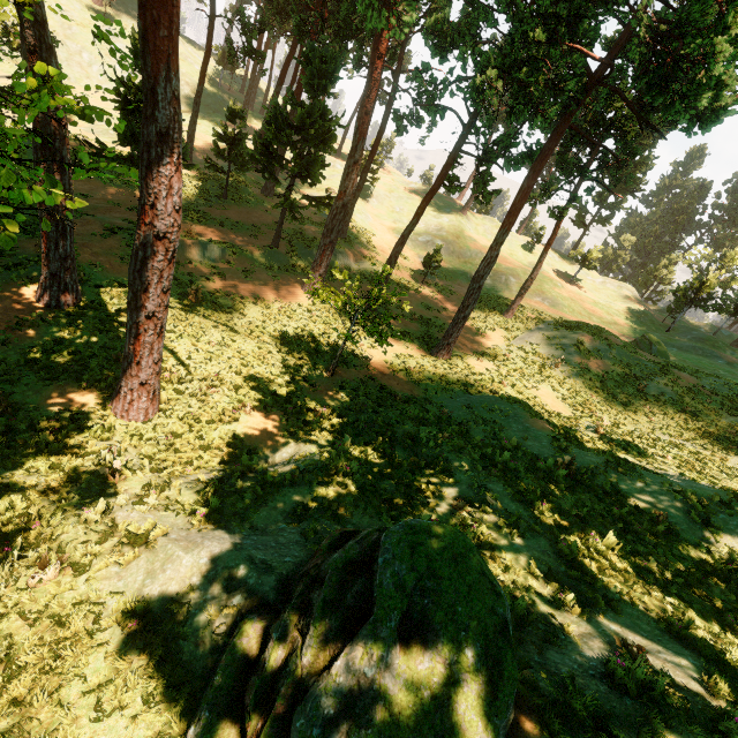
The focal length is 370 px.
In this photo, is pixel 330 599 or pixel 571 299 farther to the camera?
pixel 571 299

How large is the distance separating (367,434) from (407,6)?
52.8 ft

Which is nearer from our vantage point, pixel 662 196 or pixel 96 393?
pixel 96 393

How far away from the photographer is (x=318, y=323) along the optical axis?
2033 cm

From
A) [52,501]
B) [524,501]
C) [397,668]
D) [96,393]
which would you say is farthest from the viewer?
[96,393]

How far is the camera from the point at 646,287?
6041cm

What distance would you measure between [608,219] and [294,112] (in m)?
51.6

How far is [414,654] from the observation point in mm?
4305

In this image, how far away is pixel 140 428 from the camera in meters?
10.6

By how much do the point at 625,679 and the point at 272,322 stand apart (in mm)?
17221

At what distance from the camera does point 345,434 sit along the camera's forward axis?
11977 millimetres

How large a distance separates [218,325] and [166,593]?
12.7 m

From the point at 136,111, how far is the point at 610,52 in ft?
72.3

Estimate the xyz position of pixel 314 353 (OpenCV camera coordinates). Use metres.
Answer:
(-2.62, -0.74, 17.64)

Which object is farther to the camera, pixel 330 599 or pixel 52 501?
pixel 52 501

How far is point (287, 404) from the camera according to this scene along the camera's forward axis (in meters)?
14.0

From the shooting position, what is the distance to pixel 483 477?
1067cm

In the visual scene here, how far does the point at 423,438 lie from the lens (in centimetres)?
1237

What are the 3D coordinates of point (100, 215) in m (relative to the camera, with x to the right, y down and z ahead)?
(-14.99, -8.60, 20.62)

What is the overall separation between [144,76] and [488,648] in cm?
1088

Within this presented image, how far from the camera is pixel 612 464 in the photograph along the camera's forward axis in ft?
41.0

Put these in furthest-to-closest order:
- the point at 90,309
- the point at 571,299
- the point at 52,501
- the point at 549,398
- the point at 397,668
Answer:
the point at 571,299 → the point at 549,398 → the point at 90,309 → the point at 52,501 → the point at 397,668

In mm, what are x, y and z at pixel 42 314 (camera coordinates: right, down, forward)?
(-11420, -1913, 12891)
